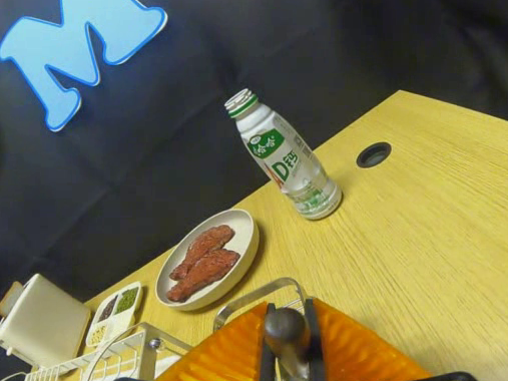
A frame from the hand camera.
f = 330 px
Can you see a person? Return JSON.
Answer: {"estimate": false}
At which pixel can you see a shallow beige dish, and how far away, in cm? Return JSON.
Answer: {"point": [208, 260], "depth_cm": 44.8}
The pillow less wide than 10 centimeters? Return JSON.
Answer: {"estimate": null}
Locate a small bottle and estimate the distance from the camera (cm). Return JSON.
Answer: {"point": [286, 156], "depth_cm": 37.7}
